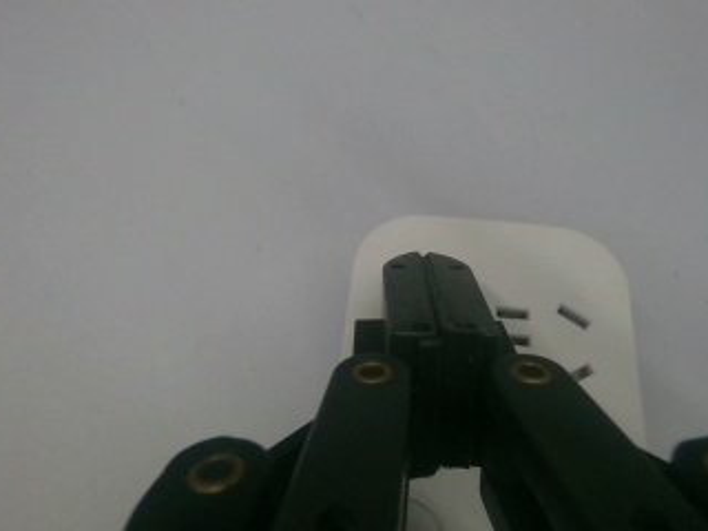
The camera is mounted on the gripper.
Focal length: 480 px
- What is the range offset of pixel (x=472, y=54) behind pixel (x=171, y=434), in millimetres? Tell me briefly.
- Estimated 54 millimetres.
- Based on this photo, what's the distance between pixel (x=60, y=116) and pixel (x=509, y=164), in millimetres? Tell me briefly.
- 163 millimetres or so.
- depth from camera for pixel (x=509, y=164)
(in millimetres) Tell me briefly.
- About 166 millimetres from the camera.
- Between pixel (x=518, y=498) and pixel (x=60, y=116), what's closest to the camera? Tell me briefly.
- Pixel (x=518, y=498) is closer to the camera.
- Please tell me the depth of pixel (x=341, y=377) as seen from the camera. (in millimetres) Tell me briefly.
- I'd estimate 69 millimetres.
- Range to pixel (x=467, y=206), in millimetres? Tell me briefly.
- 159 millimetres or so.
